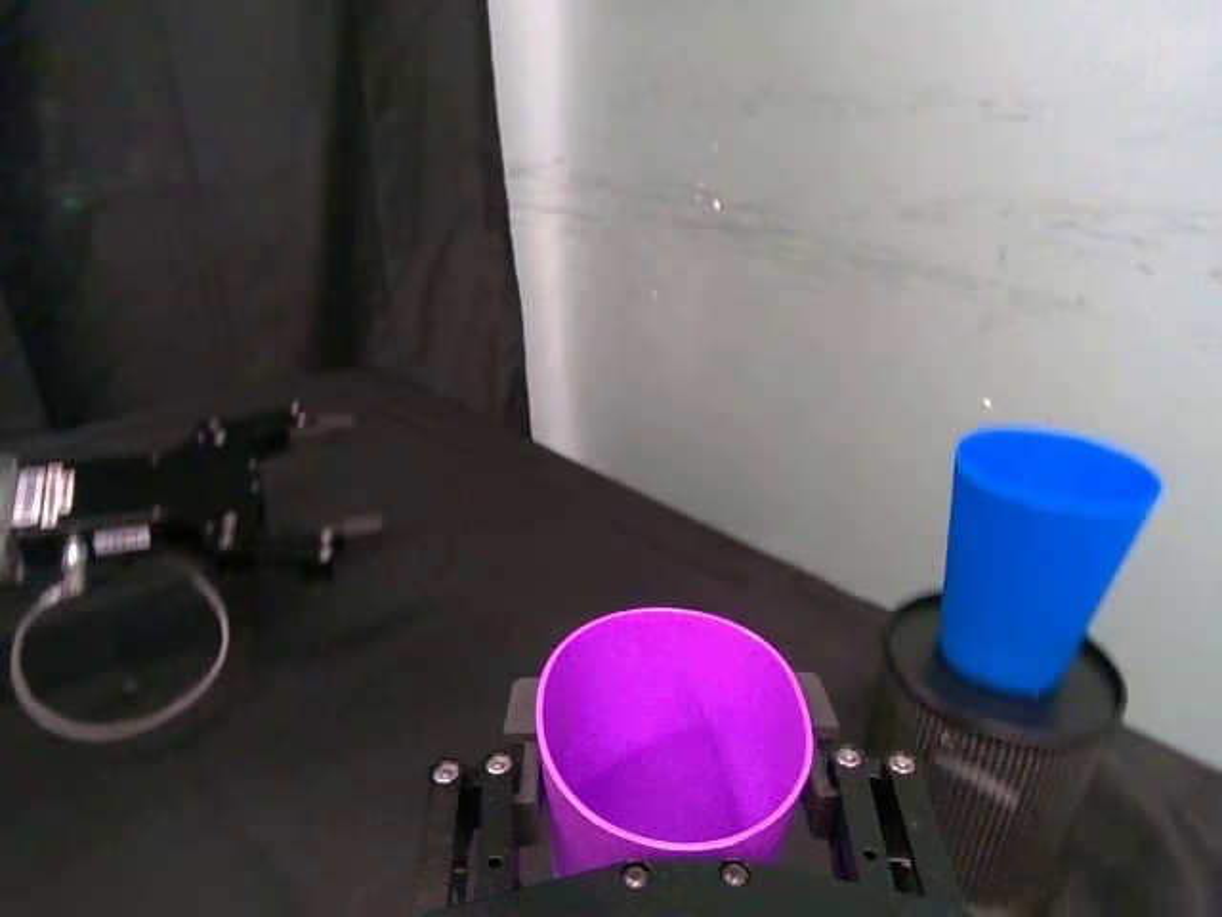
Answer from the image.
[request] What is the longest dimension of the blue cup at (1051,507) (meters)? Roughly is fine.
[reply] Around 0.10 m long.
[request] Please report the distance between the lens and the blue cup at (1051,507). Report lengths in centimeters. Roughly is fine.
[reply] It's roughly 23 cm from the lens.
